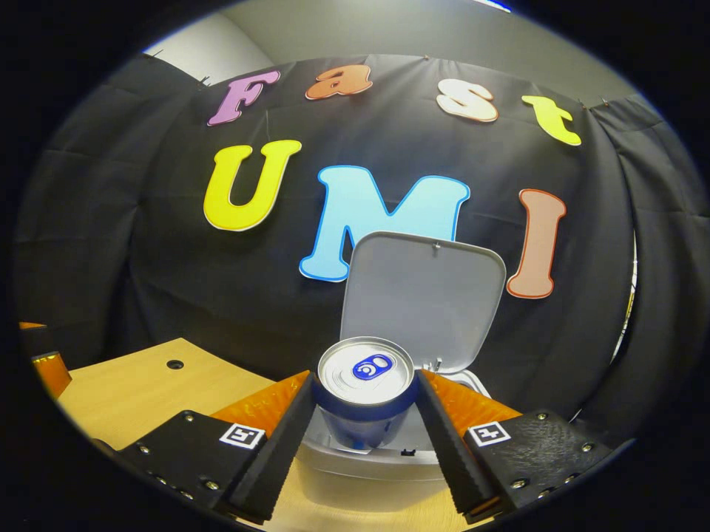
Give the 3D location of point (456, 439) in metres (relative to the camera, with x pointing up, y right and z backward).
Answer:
(-0.077, 0.039, -0.061)

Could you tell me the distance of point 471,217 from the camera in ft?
1.481

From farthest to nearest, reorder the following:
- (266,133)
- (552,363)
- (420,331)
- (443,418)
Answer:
(266,133), (552,363), (420,331), (443,418)

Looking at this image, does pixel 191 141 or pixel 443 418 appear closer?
pixel 443 418

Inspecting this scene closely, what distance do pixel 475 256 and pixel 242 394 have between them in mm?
627

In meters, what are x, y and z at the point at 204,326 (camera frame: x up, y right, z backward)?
(-0.207, -0.472, -0.605)

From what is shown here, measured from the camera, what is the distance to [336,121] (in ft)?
1.708

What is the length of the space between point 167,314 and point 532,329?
3.700ft

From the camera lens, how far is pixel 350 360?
5.21 inches

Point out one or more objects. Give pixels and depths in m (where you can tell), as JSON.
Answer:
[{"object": "can", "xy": [365, 380], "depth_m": 0.119}, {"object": "table", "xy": [139, 388]}, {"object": "lid", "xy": [424, 299], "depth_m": 0.260}, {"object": "bin", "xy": [372, 473]}]

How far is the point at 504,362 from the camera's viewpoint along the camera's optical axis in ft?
1.531

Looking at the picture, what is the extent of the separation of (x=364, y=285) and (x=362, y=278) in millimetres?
10

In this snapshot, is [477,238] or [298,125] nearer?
[477,238]

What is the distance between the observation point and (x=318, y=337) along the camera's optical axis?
529 millimetres

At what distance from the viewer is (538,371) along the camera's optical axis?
440mm

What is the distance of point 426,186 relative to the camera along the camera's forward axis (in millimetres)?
467

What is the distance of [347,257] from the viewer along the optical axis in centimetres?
49.6

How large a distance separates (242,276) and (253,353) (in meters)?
0.247
